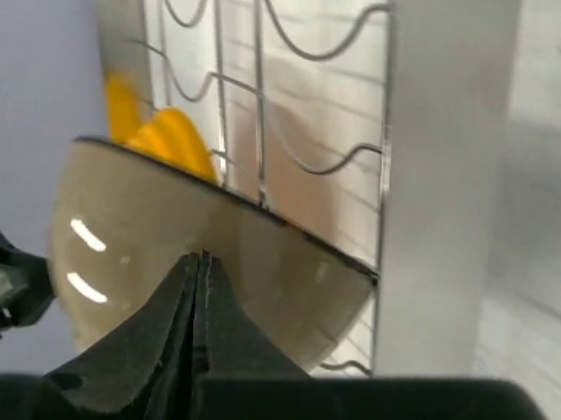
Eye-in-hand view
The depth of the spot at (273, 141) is 0.32 m.
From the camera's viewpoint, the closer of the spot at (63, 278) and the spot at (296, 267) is the spot at (296, 267).
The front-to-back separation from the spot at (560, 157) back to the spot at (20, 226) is 0.56 m.
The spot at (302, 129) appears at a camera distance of 0.29 m.
